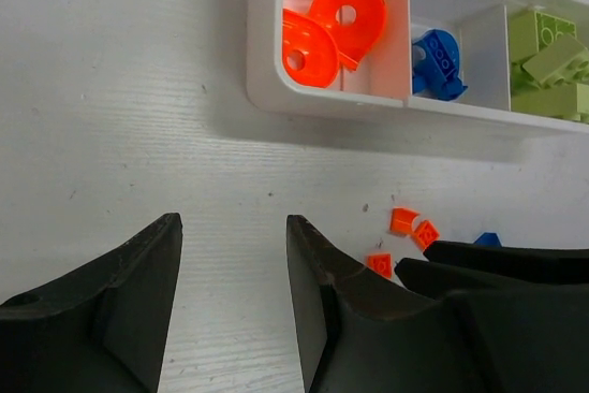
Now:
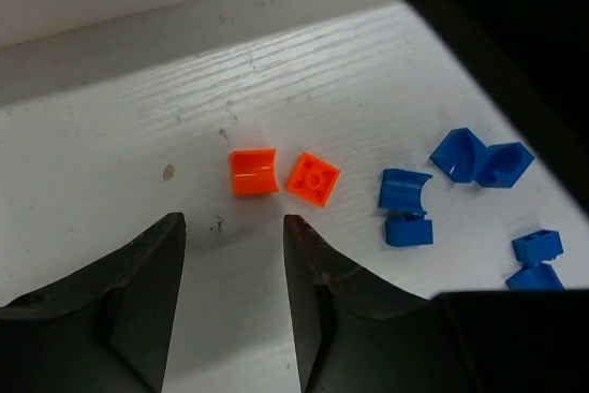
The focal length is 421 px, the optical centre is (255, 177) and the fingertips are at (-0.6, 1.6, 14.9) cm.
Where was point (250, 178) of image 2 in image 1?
[401, 223]
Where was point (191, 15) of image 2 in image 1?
[392, 132]
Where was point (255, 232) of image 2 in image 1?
[396, 253]
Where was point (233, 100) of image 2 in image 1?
[400, 182]
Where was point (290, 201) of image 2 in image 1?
[413, 242]
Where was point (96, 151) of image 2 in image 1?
[336, 184]
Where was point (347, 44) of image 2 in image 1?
[451, 172]
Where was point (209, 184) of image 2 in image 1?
[380, 220]
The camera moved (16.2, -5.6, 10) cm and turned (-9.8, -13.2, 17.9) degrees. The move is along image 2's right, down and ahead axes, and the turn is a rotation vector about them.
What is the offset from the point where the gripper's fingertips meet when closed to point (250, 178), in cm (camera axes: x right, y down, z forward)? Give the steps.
Match in image 1: (401, 223)
Lens distortion: small
Corrected for the turn = (401, 223) rotated by (9.8, 13.2, -17.9) degrees = (518, 83)
Disparity in x = 518 - 250 = 268 px
Pixels from centre = 518 - 255 = 263 px
Depth = (focal length × move right - pixels from centre × move ahead) / disparity = (421 × 16.2 - 263 × 10) / 268 = (6820.2 - 2630) / 268 = 4190.2 / 268 = 15.6 cm
Right of the camera = (x - centre x) × depth / focal length = (250 - 255) × 15.6 / 421 = -0.2 cm
Down from the camera = (y - centre y) × depth / focal length = (178 - 177) × 15.6 / 421 = 0.0 cm
From the fingertips = (right, down, depth) - fingertips = (-0.2, 0.0, 15.6) - (-0.6, 1.6, 14.9) = (0.4, -1.6, 0.7) cm
Is that point where the fingertips would close? no
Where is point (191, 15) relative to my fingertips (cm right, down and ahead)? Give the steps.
Match in image 1: (392, 132)
Lens distortion: small
Corrected for the turn = (392, 132) rotated by (9.8, 13.2, -17.9) degrees = (481, -15)
Disparity in x = 481 - 191 = 290 px
Pixels from centre = 481 - 255 = 226 px
Depth = (focal length × move right - pixels from centre × move ahead) / disparity = (421 × 16.2 - 226 × 10) / 290 = (6820.2 - 2260) / 290 = 4560.2 / 290 = 15.7 cm
Right of the camera = (x - centre x) × depth / focal length = (191 - 255) × 15.7 / 421 = -2.4 cm
Down from the camera = (y - centre y) × depth / focal length = (15 - 177) × 15.7 / 421 = -6.0 cm
From the fingertips = (right, down, depth) - fingertips = (-2.4, -6.0, 15.7) - (-0.6, 1.6, 14.9) = (-1.8, -7.6, 0.8) cm
Is that point where the fingertips would close? no
